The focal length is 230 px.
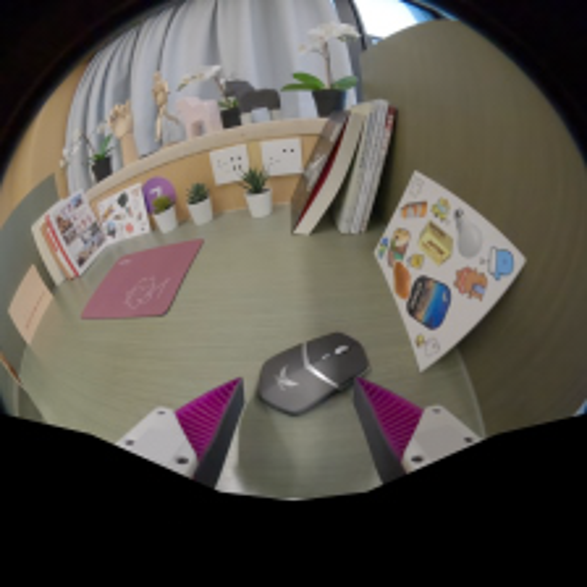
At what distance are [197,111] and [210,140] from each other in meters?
0.13

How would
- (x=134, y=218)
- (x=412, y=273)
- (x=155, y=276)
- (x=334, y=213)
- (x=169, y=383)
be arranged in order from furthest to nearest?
(x=134, y=218), (x=334, y=213), (x=155, y=276), (x=412, y=273), (x=169, y=383)

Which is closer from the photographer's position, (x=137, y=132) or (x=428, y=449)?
(x=428, y=449)

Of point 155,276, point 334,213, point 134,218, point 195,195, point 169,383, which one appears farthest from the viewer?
point 134,218

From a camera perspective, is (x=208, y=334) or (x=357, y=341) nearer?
(x=357, y=341)

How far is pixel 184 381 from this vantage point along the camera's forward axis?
0.21 meters

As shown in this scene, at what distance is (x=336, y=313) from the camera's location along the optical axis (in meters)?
0.27

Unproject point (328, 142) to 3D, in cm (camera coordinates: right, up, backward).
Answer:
(5.9, 25.6, -32.7)

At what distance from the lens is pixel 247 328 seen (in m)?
0.26

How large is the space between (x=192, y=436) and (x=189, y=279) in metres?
0.31

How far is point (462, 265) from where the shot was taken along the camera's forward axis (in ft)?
0.56

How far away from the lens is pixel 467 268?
0.16m

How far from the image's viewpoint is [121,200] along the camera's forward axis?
0.48 meters

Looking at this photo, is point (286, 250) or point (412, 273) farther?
point (286, 250)

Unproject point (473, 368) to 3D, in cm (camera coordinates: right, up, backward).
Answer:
(18.7, -7.9, -17.3)

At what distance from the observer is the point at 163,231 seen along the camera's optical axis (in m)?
0.51

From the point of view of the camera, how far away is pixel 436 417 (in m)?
0.08

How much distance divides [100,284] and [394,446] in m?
0.58

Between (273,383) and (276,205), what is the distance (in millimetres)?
448

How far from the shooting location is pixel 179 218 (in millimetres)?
547

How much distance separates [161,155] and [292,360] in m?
0.56

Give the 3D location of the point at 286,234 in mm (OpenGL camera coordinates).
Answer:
(-13, 108, -416)

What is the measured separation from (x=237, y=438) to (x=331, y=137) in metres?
0.44
